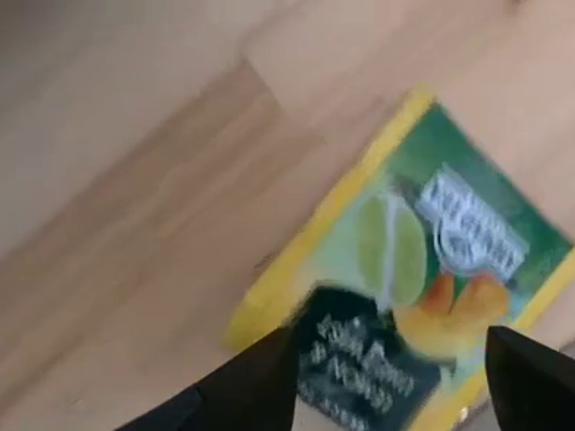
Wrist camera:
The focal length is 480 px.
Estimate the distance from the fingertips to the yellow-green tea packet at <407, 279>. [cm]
Roughly 2 centimeters.
